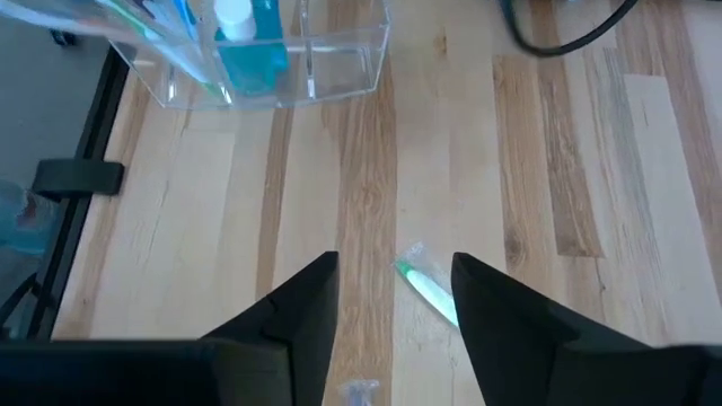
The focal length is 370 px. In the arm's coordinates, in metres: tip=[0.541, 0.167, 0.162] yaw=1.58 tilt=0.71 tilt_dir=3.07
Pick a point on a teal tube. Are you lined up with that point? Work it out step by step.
Teal tube: pixel (243, 51)
Where the gripper would land, going straight down: (358, 307)
Offset right in the picture ~ -0.088 m
Offset up in the picture ~ 0.171 m
Picture right, in the arm's axes = (cos(yaw), sin(yaw)) = (cos(1.58), sin(1.58)) = (-0.009, 1.000)
Picture up, in the arm's axes = (-sin(yaw), cos(yaw)) = (-1.000, -0.009)
Move = offset right * picture right + offset up * picture up = -0.088 * (-0.009, 1.000) + 0.171 * (-1.000, -0.009) = (-0.170, -0.090) m
Target = tip + move = (0.541, 0.167) + (-0.170, -0.090) = (0.371, 0.077) m
Distance to move = sqrt((-0.170)**2 + (-0.090)**2) = 0.192 m
Lined up (within 0.02 m)? 0.192 >= 0.02, so no
